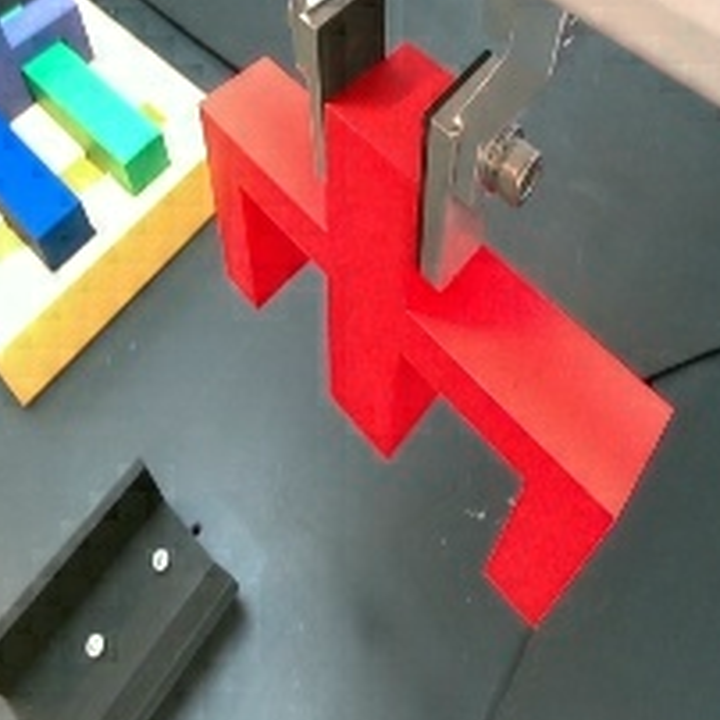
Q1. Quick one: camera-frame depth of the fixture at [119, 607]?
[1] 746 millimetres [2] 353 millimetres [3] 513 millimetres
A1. [2] 353 millimetres

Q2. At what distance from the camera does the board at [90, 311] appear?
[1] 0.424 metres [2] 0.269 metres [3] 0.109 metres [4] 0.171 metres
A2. [1] 0.424 metres

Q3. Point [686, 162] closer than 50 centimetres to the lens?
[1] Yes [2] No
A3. [1] Yes

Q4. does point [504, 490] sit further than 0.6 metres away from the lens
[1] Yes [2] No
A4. [2] No

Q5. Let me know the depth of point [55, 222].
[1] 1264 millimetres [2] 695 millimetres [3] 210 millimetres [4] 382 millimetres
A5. [4] 382 millimetres

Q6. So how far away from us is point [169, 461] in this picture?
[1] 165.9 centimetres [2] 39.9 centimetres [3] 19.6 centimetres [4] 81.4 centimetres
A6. [2] 39.9 centimetres

